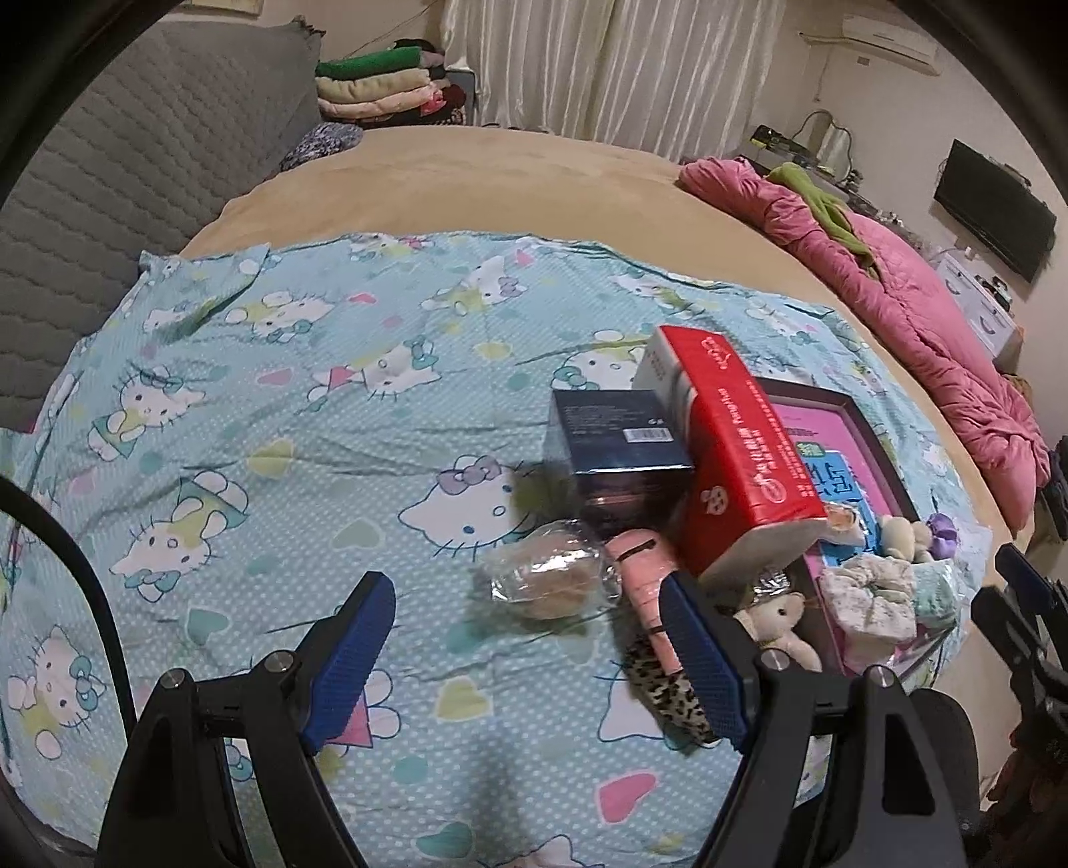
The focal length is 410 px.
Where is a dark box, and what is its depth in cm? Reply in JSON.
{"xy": [617, 443], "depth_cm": 23.5}
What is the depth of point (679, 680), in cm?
19.5
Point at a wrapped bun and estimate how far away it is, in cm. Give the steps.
Position in the image: (545, 579)
Edges: (499, 602), (604, 552)
Apparent size = √((604 − 499)² + (602 − 552)²) = 116 px
Physical size ≈ 6.3 cm
Distance from the camera = focal length × physical size / apparent size = 410 × 6.3 / 116 = 22.3 cm
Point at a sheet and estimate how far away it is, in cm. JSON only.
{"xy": [266, 427], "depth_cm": 26.6}
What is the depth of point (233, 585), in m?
0.192
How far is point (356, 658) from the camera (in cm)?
8.5
